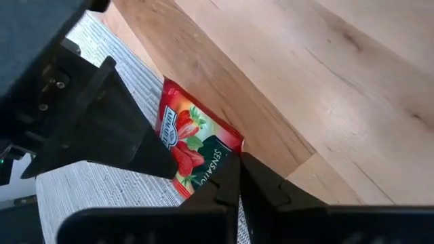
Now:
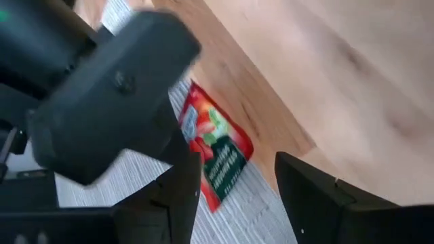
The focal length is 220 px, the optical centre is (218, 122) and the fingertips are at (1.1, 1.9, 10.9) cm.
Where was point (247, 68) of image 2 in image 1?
[223, 64]
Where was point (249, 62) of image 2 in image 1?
[224, 58]
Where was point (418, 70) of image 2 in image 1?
out of view
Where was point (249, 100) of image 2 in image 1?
[228, 103]
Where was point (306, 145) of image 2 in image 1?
[304, 152]
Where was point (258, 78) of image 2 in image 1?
[236, 76]
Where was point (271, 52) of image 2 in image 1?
[249, 42]
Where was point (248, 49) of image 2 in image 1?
[222, 43]
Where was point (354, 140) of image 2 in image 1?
[364, 140]
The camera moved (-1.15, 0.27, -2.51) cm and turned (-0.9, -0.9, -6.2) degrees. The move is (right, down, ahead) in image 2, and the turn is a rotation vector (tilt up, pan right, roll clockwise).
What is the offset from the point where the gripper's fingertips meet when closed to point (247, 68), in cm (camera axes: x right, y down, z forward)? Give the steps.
In image 1: (223, 64)
Lens distortion: small
Without the rotation = (223, 64) rotated by (0.9, 0.9, 6.2) degrees = (233, 61)
Shift in x = 233 − 247 = -14 px
Pixels from centre = 233 − 218 = 15 px
Depth = (focal length × move right − pixels from centre × move ahead) / shift = (220 × (-1.15) − 15 × (-2.51)) / (-14) = (-253 − (-37.65)) / (-14) = -215.35 / (-14) = 15.4 cm
Right of the camera = (x − centre x) × depth / focal length = (247 − 218) × 15.4 / 220 = 2.0 cm
Down from the camera = (y − centre y) × depth / focal length = (68 − 122) × 15.4 / 220 = -3.8 cm
From the fingertips = (right, down, depth) − fingertips = (2.0, -3.8, 15.4) − (1.1, 1.9, 10.9) = (0.9, -5.7, 4.5) cm
If I closed now, would that point be between the fingertips? no
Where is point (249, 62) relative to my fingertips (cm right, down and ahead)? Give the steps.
In image 1: (224, 58)
Lens distortion: small
Without the rotation = (224, 58) rotated by (0.9, 0.9, 6.2) degrees = (235, 55)
Shift in x = 235 − 249 = -14 px
Pixels from centre = 235 − 218 = 17 px
Depth = (focal length × move right − pixels from centre × move ahead) / shift = (220 × (-1.15) − 17 × (-2.51)) / (-14) = (-253 − (-42.67)) / (-14) = -210.33 / (-14) = 15.0 cm
Right of the camera = (x − centre x) × depth / focal length = (249 − 218) × 15.0 / 220 = 2.1 cm
Down from the camera = (y − centre y) × depth / focal length = (62 − 122) × 15.0 / 220 = -4.1 cm
From the fingertips = (right, down, depth) − fingertips = (2.1, -4.1, 15.0) − (1.1, 1.9, 10.9) = (1.0, -6.0, 4.1) cm
If I closed now, would that point be between the fingertips? no
